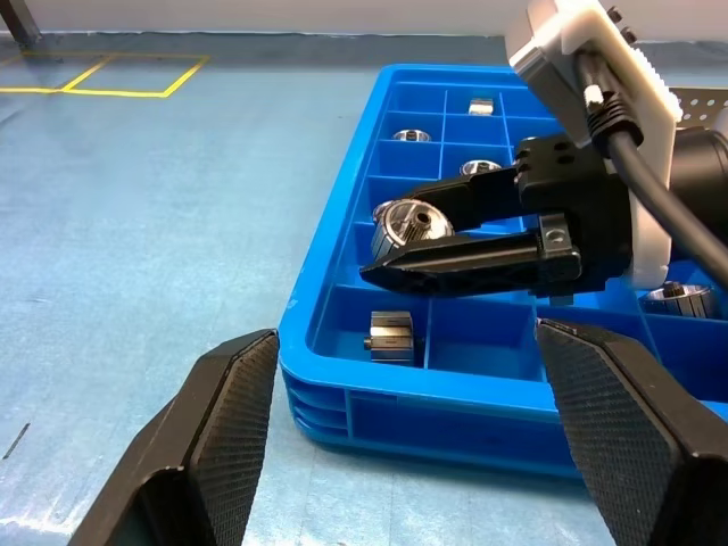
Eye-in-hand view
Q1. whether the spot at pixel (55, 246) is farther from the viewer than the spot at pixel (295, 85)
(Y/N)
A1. N.

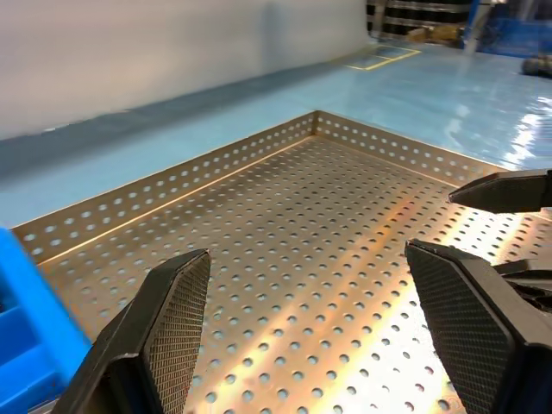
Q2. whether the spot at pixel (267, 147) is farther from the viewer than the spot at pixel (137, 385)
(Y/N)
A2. Y.

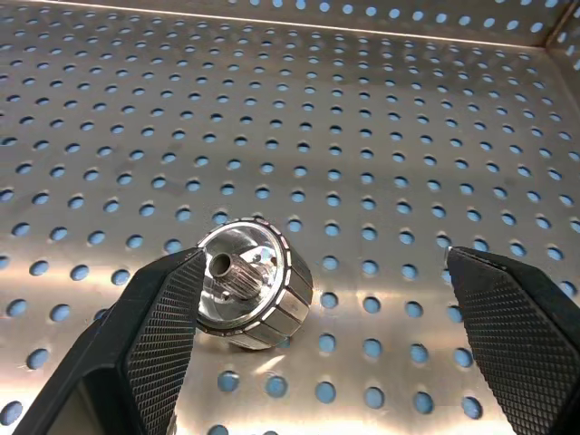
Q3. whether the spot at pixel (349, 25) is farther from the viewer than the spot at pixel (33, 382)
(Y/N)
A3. Y.

